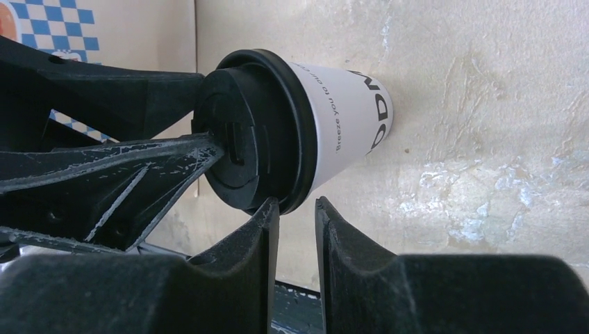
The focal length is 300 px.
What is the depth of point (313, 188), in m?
0.16
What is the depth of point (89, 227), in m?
0.15
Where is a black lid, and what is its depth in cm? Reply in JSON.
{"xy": [254, 111], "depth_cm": 14.3}
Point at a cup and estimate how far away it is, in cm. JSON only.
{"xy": [297, 116], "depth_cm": 14.1}
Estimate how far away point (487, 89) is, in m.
0.18
